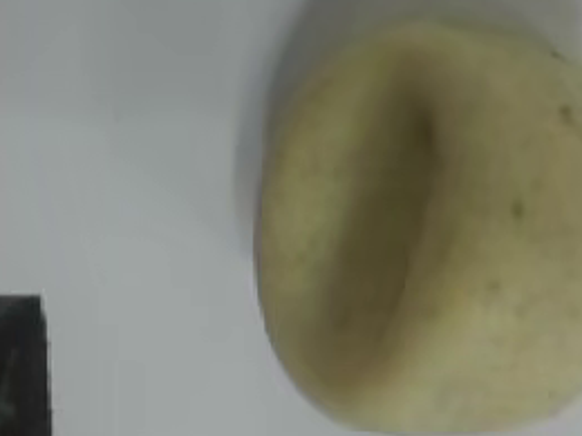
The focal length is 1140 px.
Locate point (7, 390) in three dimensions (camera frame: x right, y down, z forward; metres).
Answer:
(-0.026, 0.016, 0.114)

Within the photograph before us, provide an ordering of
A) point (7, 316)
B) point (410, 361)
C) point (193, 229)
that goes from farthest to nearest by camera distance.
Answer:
point (193, 229), point (410, 361), point (7, 316)

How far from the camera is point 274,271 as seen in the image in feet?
0.578

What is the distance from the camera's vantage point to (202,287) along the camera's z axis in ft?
0.674

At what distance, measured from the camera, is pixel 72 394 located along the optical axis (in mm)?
216

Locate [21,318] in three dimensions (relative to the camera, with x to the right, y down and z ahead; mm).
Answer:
(-26, 9, 116)

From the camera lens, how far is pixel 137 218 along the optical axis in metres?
0.203

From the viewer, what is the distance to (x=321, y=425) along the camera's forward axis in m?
0.211

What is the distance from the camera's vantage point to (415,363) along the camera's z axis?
15.2 cm

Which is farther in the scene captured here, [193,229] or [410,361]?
[193,229]

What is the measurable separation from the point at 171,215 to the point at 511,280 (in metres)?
0.074

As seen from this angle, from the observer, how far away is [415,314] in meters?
0.152

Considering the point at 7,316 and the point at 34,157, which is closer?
the point at 7,316

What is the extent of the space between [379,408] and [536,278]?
0.027 m

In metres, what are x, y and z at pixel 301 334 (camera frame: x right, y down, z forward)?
(0.002, 0.017, 0.171)

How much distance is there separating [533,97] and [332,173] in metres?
0.033

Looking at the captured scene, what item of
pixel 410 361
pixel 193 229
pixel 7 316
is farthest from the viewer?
pixel 193 229

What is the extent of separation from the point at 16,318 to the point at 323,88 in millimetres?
70

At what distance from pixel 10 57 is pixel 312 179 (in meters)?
0.060

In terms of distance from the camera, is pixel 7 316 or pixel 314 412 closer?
pixel 7 316

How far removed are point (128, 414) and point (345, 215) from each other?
6.8 centimetres

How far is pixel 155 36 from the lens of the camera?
0.630 feet

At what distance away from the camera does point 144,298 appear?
0.208 meters
